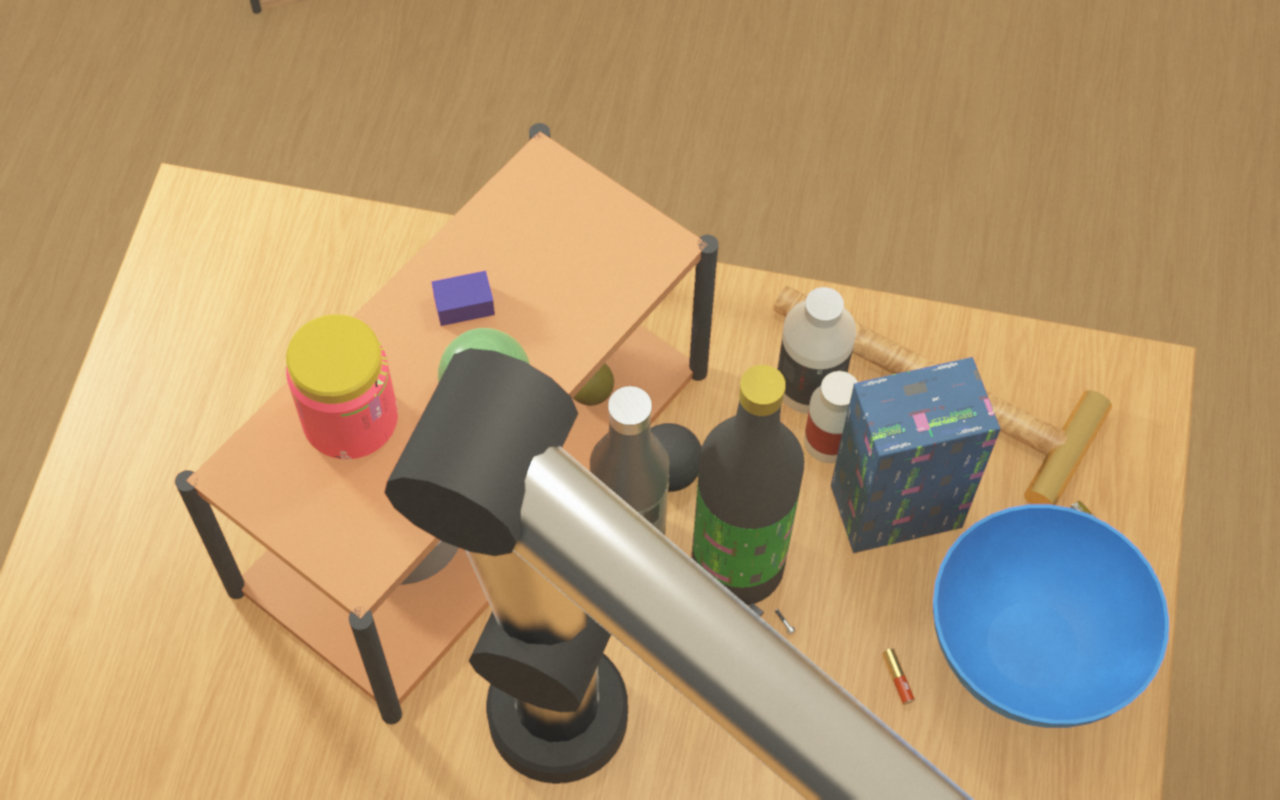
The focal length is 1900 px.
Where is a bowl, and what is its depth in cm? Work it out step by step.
Position in the image: (1050, 616)
Edges: (933, 616), (1168, 616)
Apparent size = 1168 - 933 = 235 px
Actual size ~ 17.6 cm
Depth = focal length * actual size / apparent size = 1900 * 17.6 / 235 = 142.3 cm
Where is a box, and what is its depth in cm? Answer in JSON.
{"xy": [913, 453], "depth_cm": 139.4}
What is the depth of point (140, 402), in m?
1.599
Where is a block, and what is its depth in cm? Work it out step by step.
Position in the image: (463, 298)
Edges: (435, 303), (491, 292)
Apparent size = sqrt((491 - 435)**2 + (303 - 292)**2) = 57 px
Actual size ~ 4.2 cm
Depth = focal length * actual size / apparent size = 1900 * 4.2 / 57 = 140.0 cm
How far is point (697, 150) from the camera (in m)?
2.724
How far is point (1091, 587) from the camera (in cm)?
150.6
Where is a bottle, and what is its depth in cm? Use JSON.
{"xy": [828, 416], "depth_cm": 151.8}
